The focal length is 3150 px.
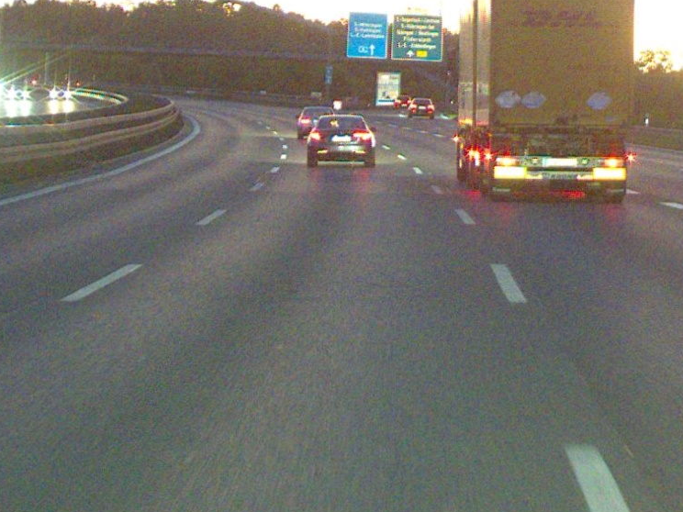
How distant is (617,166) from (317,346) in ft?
110

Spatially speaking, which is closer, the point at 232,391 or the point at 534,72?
the point at 232,391

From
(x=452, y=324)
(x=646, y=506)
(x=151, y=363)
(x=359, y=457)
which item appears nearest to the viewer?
(x=646, y=506)

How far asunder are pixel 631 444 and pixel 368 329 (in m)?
7.85

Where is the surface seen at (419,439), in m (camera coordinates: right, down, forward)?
(0.37, 0.87, 15.10)

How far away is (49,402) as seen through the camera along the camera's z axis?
1699 cm

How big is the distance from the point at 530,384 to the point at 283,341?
3.70 meters

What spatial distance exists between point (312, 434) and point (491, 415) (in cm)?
150

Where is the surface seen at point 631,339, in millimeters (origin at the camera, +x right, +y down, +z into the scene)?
(1971, 569, 21397)

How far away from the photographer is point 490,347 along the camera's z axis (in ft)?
68.9

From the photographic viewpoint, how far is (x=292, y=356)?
20.2 meters

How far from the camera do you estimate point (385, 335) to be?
22143mm

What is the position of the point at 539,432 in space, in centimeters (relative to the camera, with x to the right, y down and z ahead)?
(96, 85, 1532)

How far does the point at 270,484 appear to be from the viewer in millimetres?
13173

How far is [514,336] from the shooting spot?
2194 cm

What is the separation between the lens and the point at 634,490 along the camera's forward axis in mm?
12973

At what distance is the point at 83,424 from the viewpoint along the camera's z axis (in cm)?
1568

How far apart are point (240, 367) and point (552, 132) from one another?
3548 centimetres

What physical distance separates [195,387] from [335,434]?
8.89 feet

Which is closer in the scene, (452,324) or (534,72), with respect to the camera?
(452,324)

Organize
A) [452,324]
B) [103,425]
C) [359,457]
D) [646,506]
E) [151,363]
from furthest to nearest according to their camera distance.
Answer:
[452,324] > [151,363] > [103,425] > [359,457] > [646,506]

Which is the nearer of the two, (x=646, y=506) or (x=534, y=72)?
(x=646, y=506)

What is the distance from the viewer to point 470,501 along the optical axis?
41.2 feet
